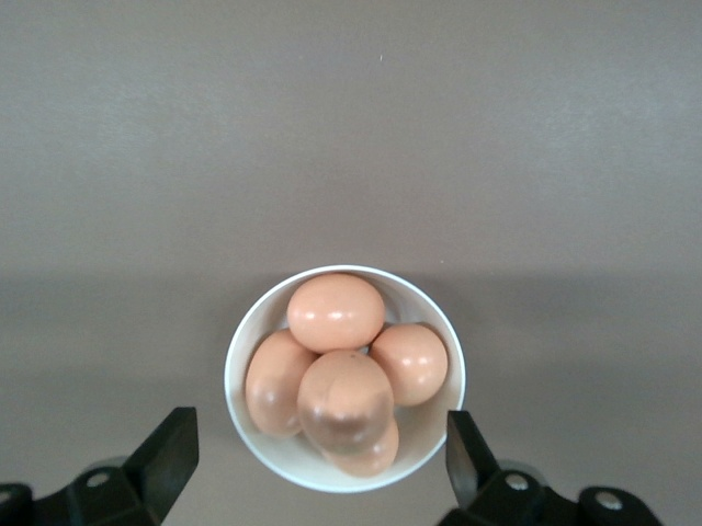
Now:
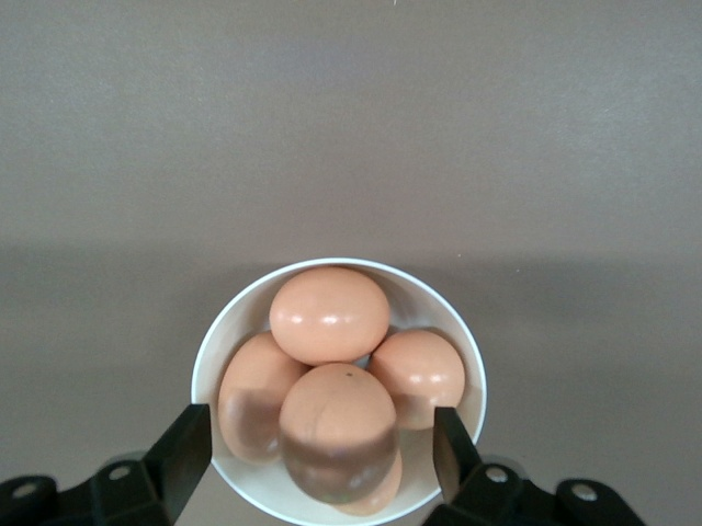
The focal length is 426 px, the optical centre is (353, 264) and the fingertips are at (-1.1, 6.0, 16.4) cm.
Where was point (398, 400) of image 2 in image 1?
[393, 380]
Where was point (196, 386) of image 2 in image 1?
[229, 374]
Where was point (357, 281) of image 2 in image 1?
[357, 284]
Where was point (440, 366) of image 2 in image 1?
[427, 351]
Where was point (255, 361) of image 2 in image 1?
[275, 352]
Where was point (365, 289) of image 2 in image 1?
[364, 291]
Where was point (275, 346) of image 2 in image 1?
[292, 339]
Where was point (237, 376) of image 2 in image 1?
[261, 365]
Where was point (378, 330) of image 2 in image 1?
[376, 323]
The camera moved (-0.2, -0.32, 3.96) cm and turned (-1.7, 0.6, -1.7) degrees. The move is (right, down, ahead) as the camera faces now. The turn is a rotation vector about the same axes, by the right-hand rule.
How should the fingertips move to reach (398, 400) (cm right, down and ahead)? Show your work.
Match in image 1: (393, 380)
Lens distortion: small
With the camera's turn undone = (393, 380) rotated by (1.7, -0.6, 1.7) degrees = (385, 367)
Disparity in y = 367 - 400 = -33 px
Pixels from centre = 367 - 264 = 103 px
Depth = (focal length · move down - pixels from centre · move ahead) / disparity = (426 · (-0.32) - 103 · 3.96) / (-33) = (-136.32 - 407.88) / (-33) = -544.2 / (-33) = 16.5 cm
Right of the camera = (x - centre x) · depth / focal length = (398 - 353) · 16.5 / 426 = 1.7 cm
Down from the camera = (y - centre y) · depth / focal length = (400 - 264) · 16.5 / 426 = 5.3 cm
From the fingertips = (right, down, depth) - fingertips = (1.7, 5.3, 16.5) - (-1.1, 6.0, 16.4) = (2.8, -0.7, 0.1) cm
Between the fingers? maybe
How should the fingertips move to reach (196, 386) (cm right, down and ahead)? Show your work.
Match in image 1: (229, 374)
Lens distortion: small
With the camera's turn undone = (229, 374) rotated by (1.7, -0.6, 1.7) degrees = (222, 357)
Disparity in y = 357 - 386 = -29 px
Pixels from centre = 357 - 264 = 93 px
Depth = (focal length · move down - pixels from centre · move ahead) / disparity = (426 · (-0.32) - 93 · 3.96) / (-29) = (-136.32 - 368.28) / (-29) = -504.6 / (-29) = 17.4 cm
Right of the camera = (x - centre x) · depth / focal length = (196 - 353) · 17.4 / 426 = -6.4 cm
Down from the camera = (y - centre y) · depth / focal length = (386 - 264) · 17.4 / 426 = 5.0 cm
From the fingertips = (right, down, depth) - fingertips = (-6.4, 5.0, 17.4) - (-1.1, 6.0, 16.4) = (-5.3, -1.0, 1.0) cm
Between the fingers? no
